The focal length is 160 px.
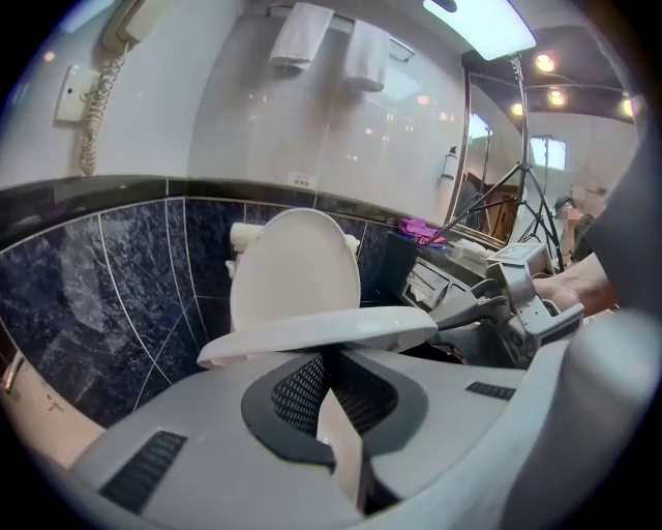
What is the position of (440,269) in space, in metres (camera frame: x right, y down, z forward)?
(0.346, 0.021, 0.425)

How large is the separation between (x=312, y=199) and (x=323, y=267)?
0.268 m

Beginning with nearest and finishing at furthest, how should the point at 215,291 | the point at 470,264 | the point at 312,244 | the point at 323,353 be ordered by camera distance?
the point at 323,353 → the point at 312,244 → the point at 470,264 → the point at 215,291

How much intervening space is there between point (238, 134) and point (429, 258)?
2.460 feet

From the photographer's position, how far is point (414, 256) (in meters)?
0.532

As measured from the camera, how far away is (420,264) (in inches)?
19.79

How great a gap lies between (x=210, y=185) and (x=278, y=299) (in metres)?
0.446

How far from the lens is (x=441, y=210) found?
0.691 metres

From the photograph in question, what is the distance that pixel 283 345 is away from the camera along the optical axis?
0.272ft

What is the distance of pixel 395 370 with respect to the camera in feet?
0.211

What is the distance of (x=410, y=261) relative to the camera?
54.9 centimetres

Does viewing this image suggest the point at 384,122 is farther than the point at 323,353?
Yes

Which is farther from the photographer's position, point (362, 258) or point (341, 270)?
point (362, 258)

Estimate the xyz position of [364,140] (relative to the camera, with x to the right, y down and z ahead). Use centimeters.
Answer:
(13.3, -45.2, 48.2)

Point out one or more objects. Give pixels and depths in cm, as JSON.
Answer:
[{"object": "raised lid", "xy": [296, 270], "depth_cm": 39.7}]

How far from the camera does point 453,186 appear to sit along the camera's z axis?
2.140 feet

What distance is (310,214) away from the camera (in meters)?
0.376

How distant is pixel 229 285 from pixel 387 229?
715 mm
